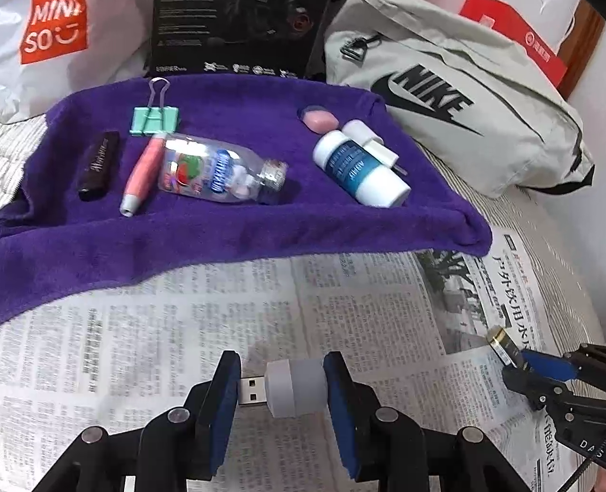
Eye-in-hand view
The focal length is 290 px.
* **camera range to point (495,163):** 29.0 centimeters
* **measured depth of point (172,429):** 6.0 centimeters
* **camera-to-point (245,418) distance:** 11.9 centimeters
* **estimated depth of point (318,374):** 10.5 centimeters
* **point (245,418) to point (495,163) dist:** 36.3 centimeters
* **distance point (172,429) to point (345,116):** 32.8 centimeters
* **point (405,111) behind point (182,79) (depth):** 7.7 centimeters
